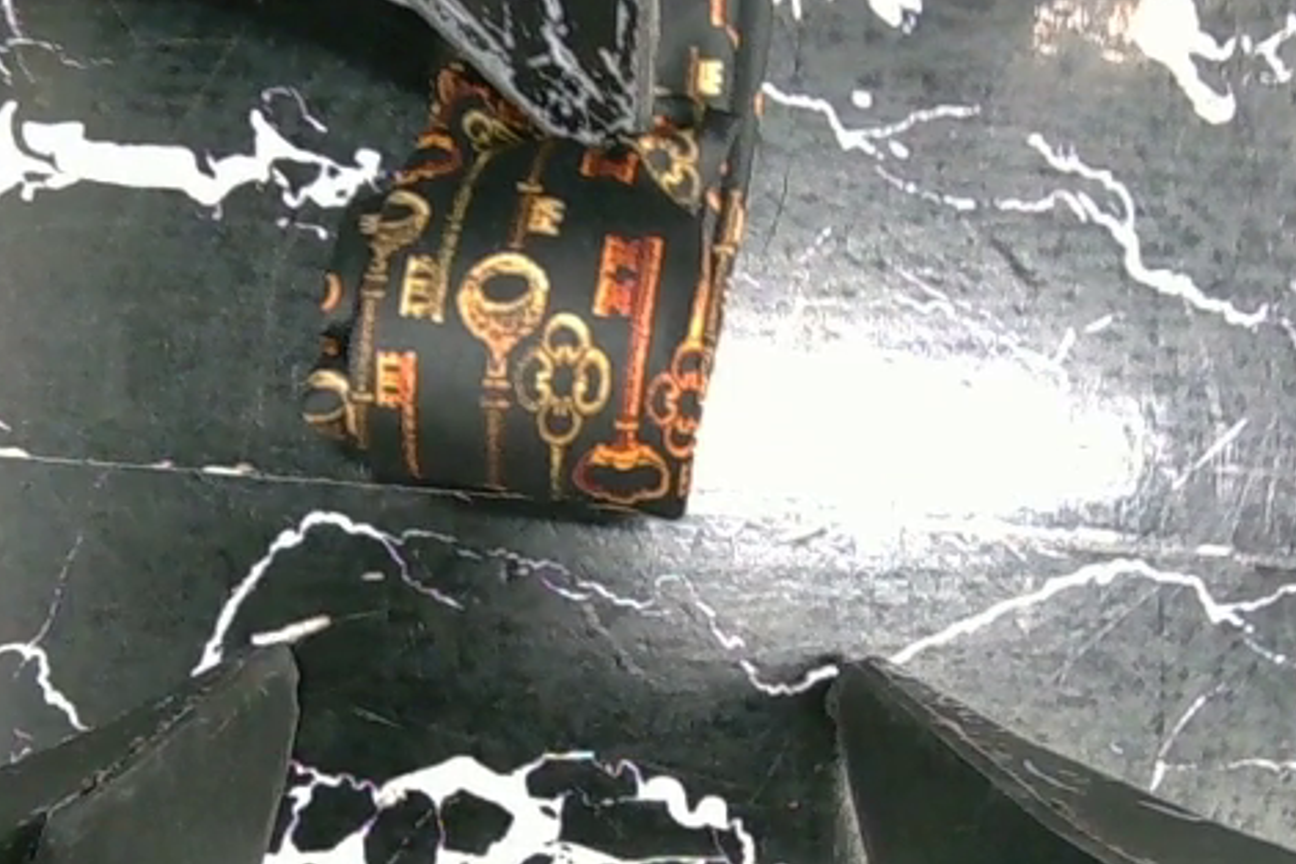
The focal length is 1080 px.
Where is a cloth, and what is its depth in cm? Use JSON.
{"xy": [526, 287], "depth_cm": 12.0}
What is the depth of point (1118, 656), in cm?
15.7
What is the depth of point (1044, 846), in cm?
8.6
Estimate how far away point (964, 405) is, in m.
0.155
